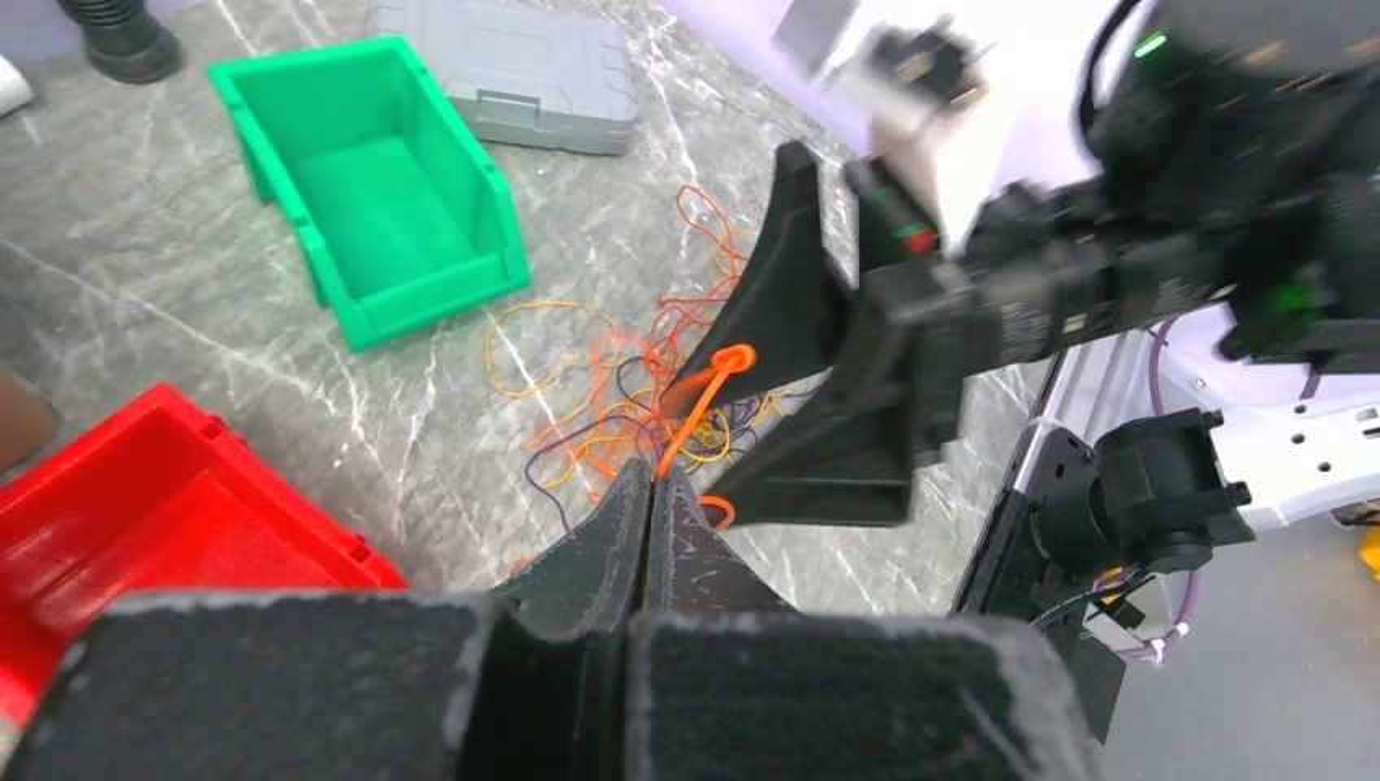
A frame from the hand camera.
Should the camera swing left or right to carry the glossy red plastic bin at [150, 511] away from the centre of the view?
Right
Which side of the photo is the angular green bin at [366, 158] not on, left or right?
Right
Suppose the angular green bin at [366, 158] gets nudged to the right in the picture; would it end up more centred?
Yes
